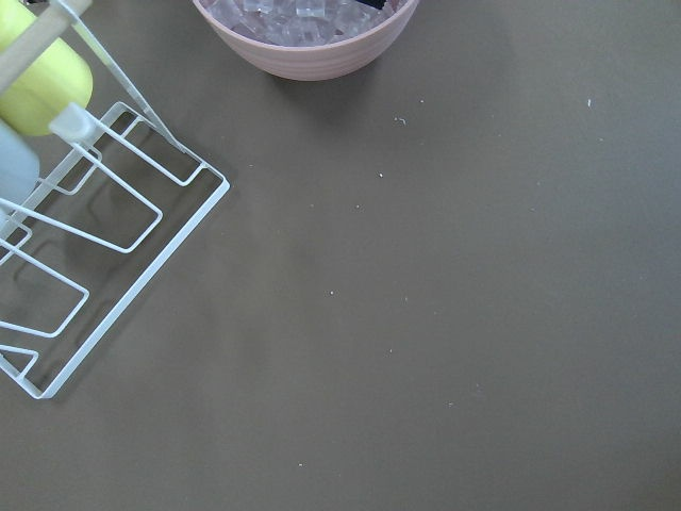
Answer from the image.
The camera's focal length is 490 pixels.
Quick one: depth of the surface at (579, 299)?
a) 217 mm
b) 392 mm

b

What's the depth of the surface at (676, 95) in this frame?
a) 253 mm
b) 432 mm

b

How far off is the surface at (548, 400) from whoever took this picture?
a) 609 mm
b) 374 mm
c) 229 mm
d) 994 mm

b

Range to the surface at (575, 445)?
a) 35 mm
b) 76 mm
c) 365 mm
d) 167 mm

c

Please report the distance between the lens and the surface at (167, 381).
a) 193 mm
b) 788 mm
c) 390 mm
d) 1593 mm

c

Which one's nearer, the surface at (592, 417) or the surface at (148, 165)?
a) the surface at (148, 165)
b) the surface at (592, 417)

b

